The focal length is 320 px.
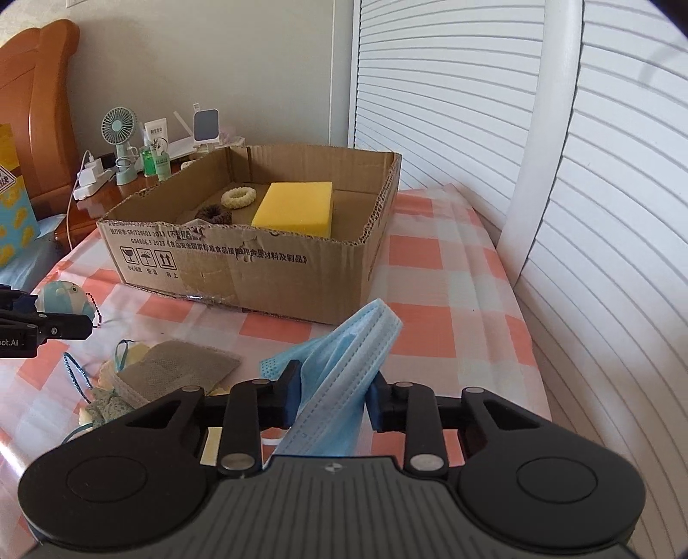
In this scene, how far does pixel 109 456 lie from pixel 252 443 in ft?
0.106

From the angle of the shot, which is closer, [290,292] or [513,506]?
[513,506]

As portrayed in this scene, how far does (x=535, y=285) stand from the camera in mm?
311

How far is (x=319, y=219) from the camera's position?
0.909 ft

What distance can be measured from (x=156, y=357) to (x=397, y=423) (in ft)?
0.526

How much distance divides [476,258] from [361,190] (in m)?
0.182

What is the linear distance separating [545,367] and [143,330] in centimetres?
41.8

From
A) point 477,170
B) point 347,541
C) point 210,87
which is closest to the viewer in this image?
point 347,541

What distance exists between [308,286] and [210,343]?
9.2 centimetres

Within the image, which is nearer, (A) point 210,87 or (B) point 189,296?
(B) point 189,296

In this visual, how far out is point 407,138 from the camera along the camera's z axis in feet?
2.009

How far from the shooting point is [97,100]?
0.649m

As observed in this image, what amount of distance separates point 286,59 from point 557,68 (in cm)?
83.3

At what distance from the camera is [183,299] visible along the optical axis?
27.2 cm

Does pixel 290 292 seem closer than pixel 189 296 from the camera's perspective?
Yes

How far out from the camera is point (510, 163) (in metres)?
0.352

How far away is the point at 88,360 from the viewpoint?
21.5 centimetres

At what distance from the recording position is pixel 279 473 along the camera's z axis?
53 millimetres

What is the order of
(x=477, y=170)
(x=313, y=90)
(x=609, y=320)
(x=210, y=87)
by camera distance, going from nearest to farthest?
(x=609, y=320)
(x=477, y=170)
(x=210, y=87)
(x=313, y=90)

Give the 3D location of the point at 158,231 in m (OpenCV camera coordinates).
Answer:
(-0.138, -0.051, 0.224)

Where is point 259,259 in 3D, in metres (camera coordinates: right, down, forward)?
(-0.052, -0.025, 0.218)

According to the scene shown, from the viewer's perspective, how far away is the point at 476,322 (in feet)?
0.825

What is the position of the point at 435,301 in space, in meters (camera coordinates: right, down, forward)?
(0.089, 0.005, 0.272)
